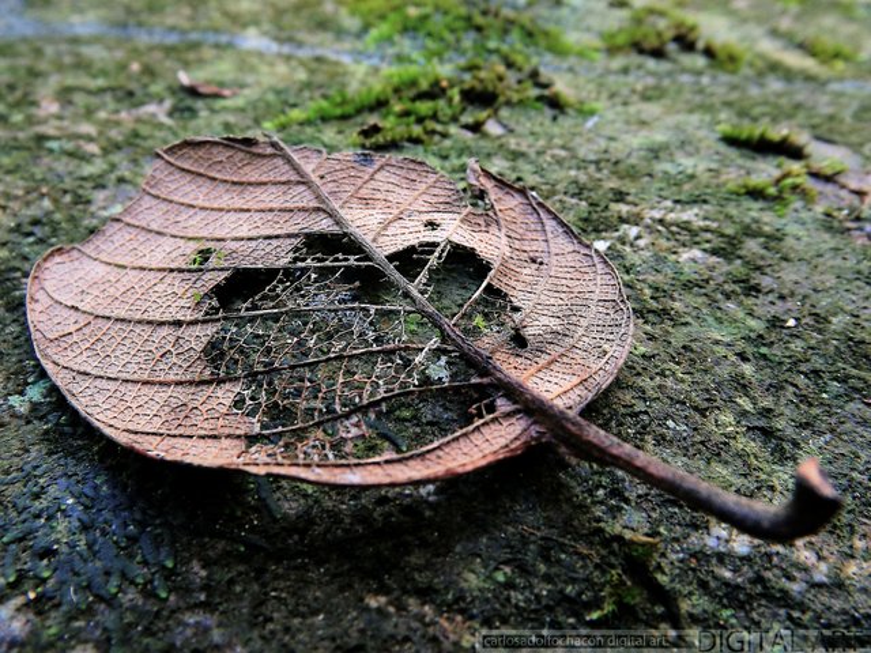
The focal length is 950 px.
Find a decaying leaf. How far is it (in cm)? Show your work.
Location: (349, 324)
Endpoints: (38, 270), (822, 476)
Size in pixels = √((822 - 38)² + (476 - 270)²) = 811 px
Real size ≈ 10.1 cm
Distance from the camera = focal length × real size / size in pixels = 950 × 10.1 / 811 = 11.8 cm
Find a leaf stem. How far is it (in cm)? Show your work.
Location: (594, 437)
Endpoints: (267, 135), (802, 535)
Size in pixels = √((802 - 267)² + (535 - 135)²) = 668 px
Real size ≈ 7.0 cm
Distance from the camera = focal length × real size / size in pixels = 950 × 7.0 / 668 = 10.0 cm
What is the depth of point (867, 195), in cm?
15.2
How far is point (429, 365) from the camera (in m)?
0.116
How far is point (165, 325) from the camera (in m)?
0.118
